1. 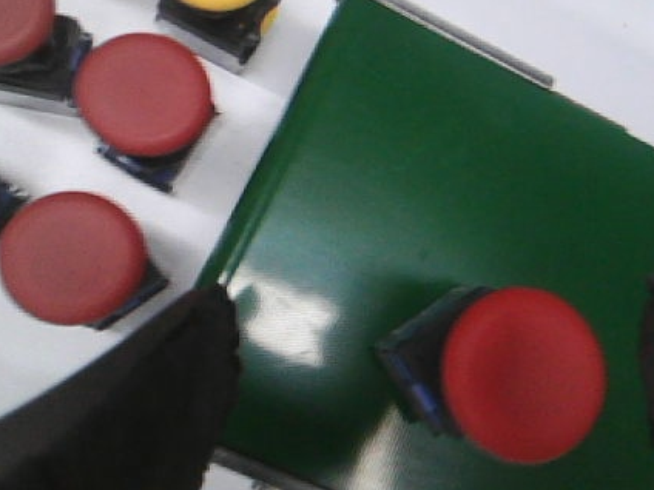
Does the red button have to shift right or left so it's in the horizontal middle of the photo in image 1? Left
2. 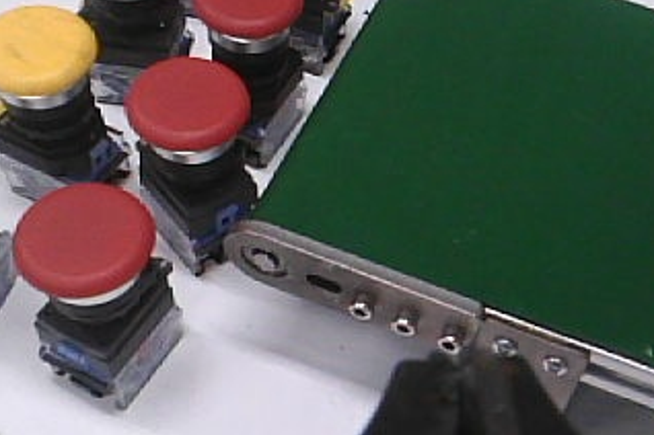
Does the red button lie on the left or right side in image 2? Left
